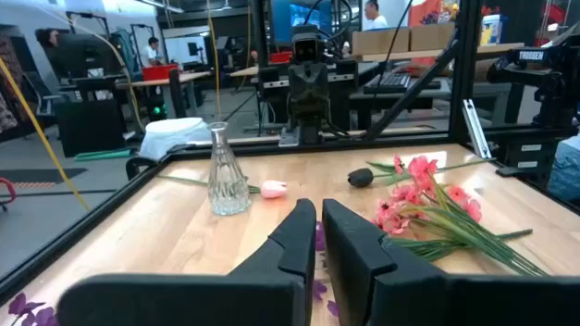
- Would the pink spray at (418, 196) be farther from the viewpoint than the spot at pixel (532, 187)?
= no
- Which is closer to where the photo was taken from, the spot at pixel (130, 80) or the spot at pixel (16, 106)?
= spot at pixel (130, 80)
